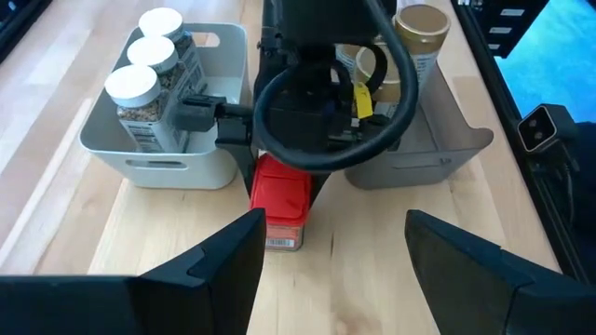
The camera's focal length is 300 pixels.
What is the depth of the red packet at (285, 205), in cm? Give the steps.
True span ≈ 4.9 cm
Opposite edges: (249, 198), (309, 210)
Apparent span = √((309 - 249)² + (210 - 198)²) = 61 px
Depth = focal length × true span / apparent span = 300 × 4.9 / 61 = 24.1 cm
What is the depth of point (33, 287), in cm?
3.5
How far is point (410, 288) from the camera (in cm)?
29.6
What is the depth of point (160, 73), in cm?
29.8
